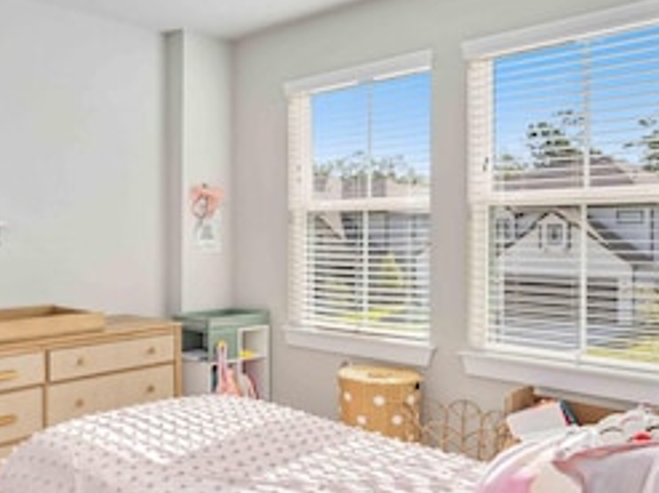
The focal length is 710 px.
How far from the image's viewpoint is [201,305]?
468cm

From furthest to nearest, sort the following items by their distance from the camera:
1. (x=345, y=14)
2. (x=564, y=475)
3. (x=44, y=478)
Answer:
(x=345, y=14)
(x=44, y=478)
(x=564, y=475)

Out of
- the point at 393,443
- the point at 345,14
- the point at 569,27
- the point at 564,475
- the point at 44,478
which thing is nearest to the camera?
the point at 564,475

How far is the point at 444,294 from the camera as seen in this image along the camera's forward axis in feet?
13.3

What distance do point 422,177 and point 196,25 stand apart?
5.57 ft

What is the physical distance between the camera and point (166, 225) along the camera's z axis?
4.58 m

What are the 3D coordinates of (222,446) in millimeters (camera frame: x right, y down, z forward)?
(-388, 697, 2434)

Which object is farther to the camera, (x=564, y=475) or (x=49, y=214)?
(x=49, y=214)

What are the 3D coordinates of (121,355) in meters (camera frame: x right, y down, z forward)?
(-1.14, 0.59, 3.66)

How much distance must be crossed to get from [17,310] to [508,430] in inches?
101

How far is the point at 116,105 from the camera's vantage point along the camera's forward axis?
4.23 m

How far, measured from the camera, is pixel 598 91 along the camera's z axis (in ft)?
12.1

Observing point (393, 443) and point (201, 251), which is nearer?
point (393, 443)

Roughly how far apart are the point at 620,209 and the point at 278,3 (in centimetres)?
206

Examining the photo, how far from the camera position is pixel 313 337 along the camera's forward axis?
4531mm

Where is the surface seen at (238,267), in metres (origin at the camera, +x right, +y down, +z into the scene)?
(-0.67, 0.15, 4.92)

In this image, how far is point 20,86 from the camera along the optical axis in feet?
12.0

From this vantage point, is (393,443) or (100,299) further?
(100,299)

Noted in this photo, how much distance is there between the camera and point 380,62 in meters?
4.24

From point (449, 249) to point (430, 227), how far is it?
0.16 meters

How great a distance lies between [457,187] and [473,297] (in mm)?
577

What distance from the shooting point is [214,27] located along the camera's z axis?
4543 mm

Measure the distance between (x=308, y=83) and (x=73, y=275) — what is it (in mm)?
1876
